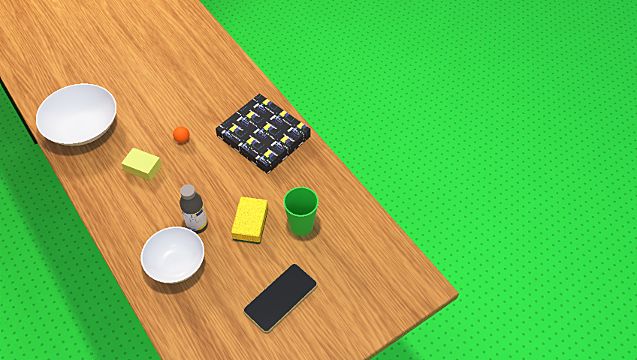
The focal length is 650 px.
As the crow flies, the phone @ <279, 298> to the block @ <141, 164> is 1.5 feet.
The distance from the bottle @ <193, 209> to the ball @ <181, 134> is 0.9 feet.
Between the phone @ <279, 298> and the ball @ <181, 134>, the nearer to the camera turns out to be the phone.
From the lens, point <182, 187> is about 4.4 feet away.
